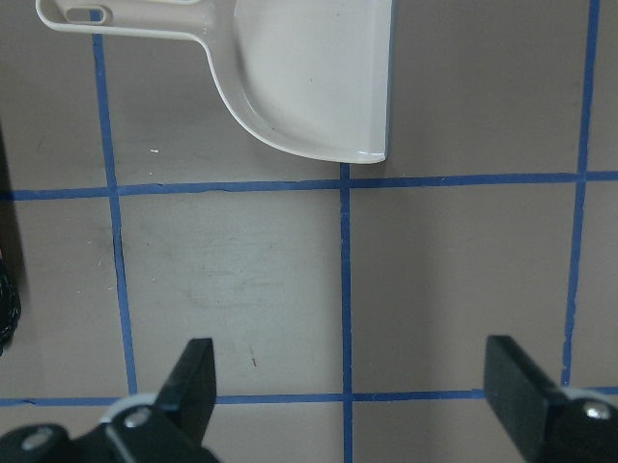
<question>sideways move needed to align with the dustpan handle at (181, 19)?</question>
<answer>Left by 0.129 m.</answer>
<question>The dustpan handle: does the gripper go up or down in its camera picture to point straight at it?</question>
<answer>Up.</answer>
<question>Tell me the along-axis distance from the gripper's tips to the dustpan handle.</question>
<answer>About 0.248 m.</answer>
